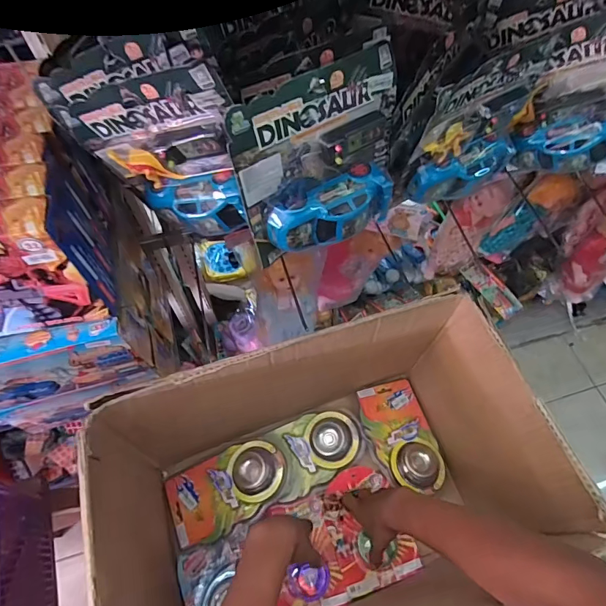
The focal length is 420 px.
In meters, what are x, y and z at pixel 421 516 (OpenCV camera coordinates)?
(0.130, 0.235, 0.460)

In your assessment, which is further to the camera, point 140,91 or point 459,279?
point 459,279

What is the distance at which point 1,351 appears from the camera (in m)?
0.590

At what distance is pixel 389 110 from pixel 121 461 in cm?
50.8

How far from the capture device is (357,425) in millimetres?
689

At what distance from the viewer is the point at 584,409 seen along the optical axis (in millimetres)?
1398

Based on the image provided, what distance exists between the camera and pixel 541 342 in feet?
4.791

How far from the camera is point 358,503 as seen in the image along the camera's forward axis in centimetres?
59.6

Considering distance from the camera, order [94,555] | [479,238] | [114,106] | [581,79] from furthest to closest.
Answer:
[479,238]
[581,79]
[114,106]
[94,555]

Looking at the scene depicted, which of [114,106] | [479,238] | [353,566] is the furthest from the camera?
[479,238]

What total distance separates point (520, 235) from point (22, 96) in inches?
43.17

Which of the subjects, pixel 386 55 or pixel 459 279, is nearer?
pixel 386 55

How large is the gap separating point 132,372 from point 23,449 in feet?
2.072

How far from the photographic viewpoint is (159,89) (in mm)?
390

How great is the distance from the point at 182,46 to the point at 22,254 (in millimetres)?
277

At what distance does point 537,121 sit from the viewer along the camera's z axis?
593 millimetres

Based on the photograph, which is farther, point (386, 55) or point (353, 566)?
point (353, 566)

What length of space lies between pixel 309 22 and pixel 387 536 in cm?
61.5

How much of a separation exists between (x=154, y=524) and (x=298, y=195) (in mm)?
482

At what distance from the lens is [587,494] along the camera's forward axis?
1.361 feet

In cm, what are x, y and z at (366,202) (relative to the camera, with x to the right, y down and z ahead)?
(7.5, -12.0, 49.8)

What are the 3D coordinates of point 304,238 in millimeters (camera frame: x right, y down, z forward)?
(2, -78, 502)

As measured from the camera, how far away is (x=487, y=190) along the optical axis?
95.5cm
